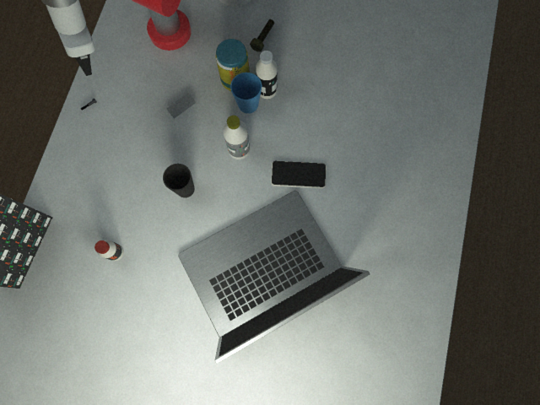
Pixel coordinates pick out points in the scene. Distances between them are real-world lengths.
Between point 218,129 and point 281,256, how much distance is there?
387 millimetres

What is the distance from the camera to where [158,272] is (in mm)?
1085

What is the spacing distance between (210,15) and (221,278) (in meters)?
0.76

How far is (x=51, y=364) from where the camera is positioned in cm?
103.3

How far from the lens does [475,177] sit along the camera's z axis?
200.7 cm

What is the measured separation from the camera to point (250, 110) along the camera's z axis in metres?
1.17

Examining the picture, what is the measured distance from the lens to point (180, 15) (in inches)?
48.48

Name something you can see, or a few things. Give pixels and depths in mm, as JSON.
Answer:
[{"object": "phone", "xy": [299, 174], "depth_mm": 1138}, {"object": "laptop", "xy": [264, 272], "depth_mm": 1069}]

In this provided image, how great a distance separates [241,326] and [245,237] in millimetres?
215

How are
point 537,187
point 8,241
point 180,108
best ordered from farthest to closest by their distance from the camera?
point 537,187
point 180,108
point 8,241

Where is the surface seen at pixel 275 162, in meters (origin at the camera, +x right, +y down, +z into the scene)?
(0.014, -0.106, 1.146)

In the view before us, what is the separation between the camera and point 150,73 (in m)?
1.23

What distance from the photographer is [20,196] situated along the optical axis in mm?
2005

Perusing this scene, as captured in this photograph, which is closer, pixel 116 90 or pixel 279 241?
pixel 279 241

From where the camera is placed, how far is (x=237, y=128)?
3.327 ft

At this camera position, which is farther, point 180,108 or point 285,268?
point 180,108

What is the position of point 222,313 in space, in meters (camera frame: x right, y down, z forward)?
(-0.115, 0.267, 1.047)

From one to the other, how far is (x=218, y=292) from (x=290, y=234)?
22.8 centimetres
